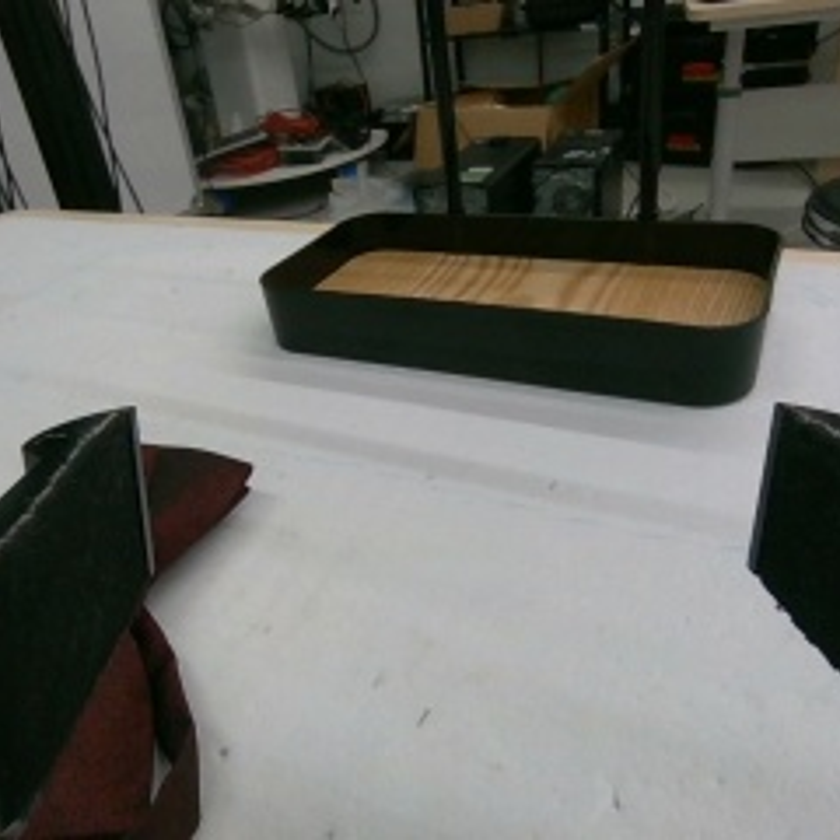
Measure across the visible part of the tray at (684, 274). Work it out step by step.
Actual size ≈ 19.4 cm
Opposite edges: (266, 299), (763, 316)
Size in pixels = sqrt((763 - 266)^2 + (316 - 299)^2) = 497 px
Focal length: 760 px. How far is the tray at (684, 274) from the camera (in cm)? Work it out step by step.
Depth = focal length * actual size / size in pixels = 760 * 19.4 / 497 = 29.7 cm
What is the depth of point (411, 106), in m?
3.064
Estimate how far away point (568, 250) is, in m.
0.346
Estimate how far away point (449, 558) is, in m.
0.210
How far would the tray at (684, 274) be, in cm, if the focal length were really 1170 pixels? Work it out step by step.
Depth = focal length * actual size / size in pixels = 1170 * 19.4 / 497 = 45.7 cm
